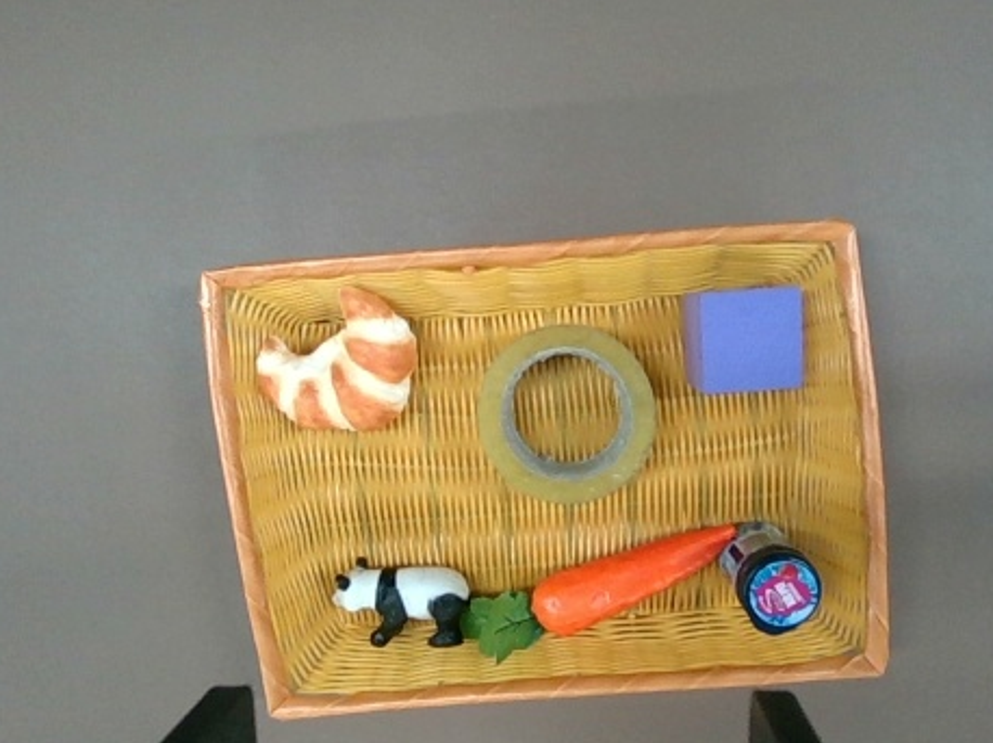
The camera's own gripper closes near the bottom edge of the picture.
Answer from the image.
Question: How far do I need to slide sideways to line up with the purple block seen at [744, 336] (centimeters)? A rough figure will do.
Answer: Right: 12 centimeters.

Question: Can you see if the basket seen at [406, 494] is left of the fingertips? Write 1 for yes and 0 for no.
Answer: 1

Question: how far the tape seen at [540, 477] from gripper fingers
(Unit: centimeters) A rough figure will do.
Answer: 36 centimeters.

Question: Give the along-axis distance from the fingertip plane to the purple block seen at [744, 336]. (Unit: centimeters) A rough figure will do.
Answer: 34 centimeters.

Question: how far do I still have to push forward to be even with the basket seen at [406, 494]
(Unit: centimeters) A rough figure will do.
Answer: 41 centimeters.

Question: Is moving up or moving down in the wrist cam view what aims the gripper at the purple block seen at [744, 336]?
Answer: Up.

